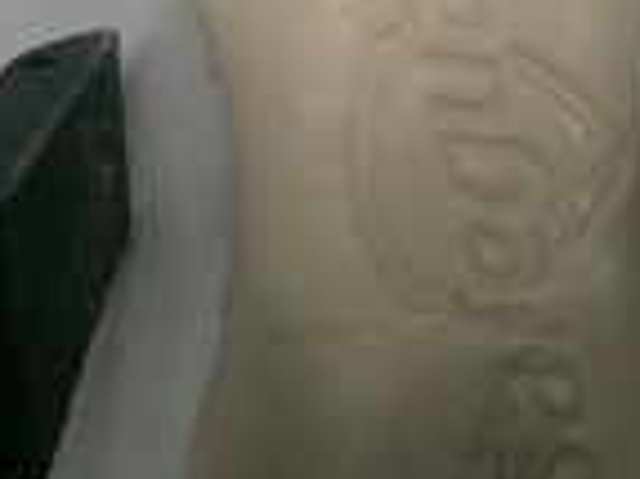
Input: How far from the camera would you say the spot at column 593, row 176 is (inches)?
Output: It's roughly 3.0 in from the lens.
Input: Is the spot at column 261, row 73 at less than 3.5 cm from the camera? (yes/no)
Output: no
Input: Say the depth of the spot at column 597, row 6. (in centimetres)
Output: I'd estimate 7.4 cm.
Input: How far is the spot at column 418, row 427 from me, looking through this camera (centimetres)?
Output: About 7.6 cm from the camera.
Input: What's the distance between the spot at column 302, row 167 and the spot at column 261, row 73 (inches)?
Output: My estimate is 0.3 in.
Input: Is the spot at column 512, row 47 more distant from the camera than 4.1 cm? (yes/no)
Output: yes
